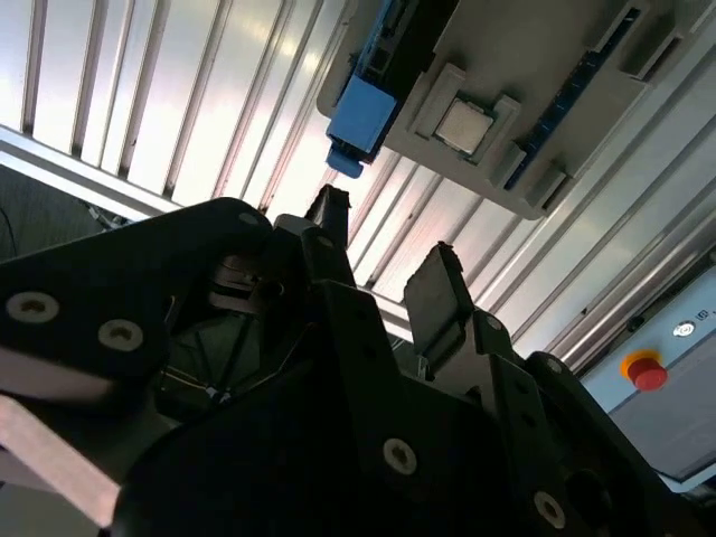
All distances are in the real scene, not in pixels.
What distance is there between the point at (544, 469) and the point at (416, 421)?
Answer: 2.4 cm
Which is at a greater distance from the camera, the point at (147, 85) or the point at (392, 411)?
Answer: the point at (147, 85)
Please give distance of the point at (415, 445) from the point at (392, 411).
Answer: 0.6 cm
